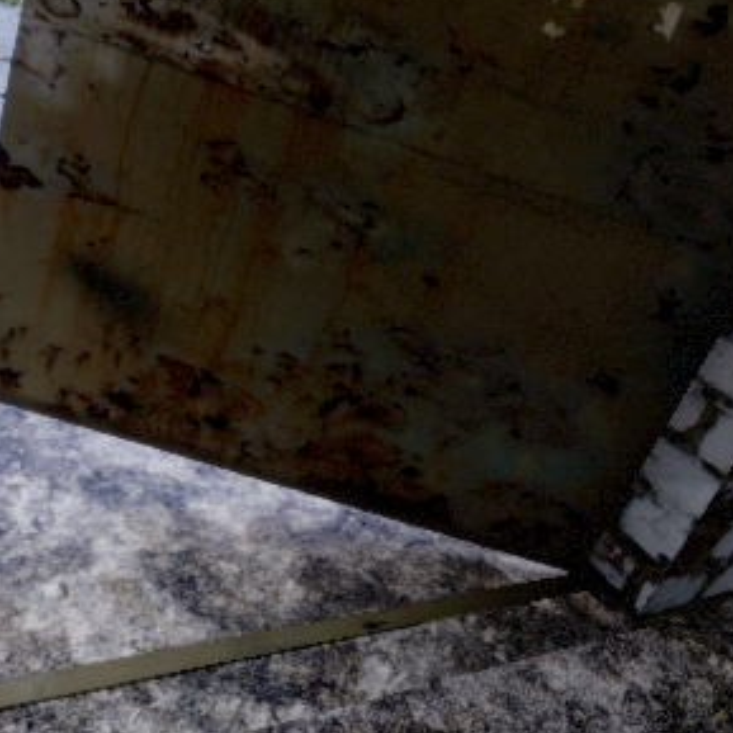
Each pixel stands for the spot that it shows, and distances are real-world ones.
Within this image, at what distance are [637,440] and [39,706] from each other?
2382mm

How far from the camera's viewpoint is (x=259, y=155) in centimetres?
282

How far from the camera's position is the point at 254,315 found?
3121 millimetres

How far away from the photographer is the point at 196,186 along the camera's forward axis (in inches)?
113

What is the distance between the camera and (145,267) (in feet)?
9.88

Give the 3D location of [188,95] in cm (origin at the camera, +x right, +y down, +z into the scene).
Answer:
(-62, -95, 271)

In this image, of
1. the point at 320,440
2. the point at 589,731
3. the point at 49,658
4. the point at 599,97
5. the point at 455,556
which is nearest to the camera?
the point at 49,658

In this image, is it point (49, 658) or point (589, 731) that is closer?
point (49, 658)

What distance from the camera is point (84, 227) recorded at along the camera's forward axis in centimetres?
292

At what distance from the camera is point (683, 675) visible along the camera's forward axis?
3.50m

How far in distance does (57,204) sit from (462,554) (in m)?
2.25

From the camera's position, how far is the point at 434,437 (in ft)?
11.2

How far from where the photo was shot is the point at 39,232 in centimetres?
293

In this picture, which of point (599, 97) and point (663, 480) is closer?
point (599, 97)

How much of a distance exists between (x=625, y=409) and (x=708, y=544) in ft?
2.17

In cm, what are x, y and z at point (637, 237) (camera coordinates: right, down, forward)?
(99, -49, 302)

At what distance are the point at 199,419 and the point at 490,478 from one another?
4.06 ft

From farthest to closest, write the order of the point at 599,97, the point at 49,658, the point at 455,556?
the point at 455,556
the point at 599,97
the point at 49,658

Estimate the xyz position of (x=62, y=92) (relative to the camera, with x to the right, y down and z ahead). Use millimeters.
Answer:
(-1069, -964, 2686)

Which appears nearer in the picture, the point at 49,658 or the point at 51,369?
the point at 49,658

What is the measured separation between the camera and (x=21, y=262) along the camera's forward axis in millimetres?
2983

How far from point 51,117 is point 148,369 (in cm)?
104

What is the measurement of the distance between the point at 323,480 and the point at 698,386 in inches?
61.0
